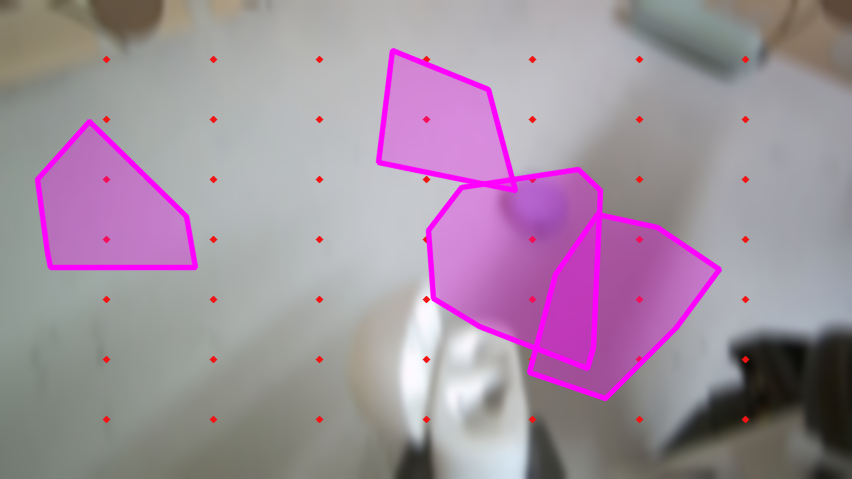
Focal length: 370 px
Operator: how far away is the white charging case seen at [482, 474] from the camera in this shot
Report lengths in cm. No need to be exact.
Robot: 7
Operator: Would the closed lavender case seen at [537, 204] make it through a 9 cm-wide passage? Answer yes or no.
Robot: Yes
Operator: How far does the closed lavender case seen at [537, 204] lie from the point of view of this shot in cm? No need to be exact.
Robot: 29
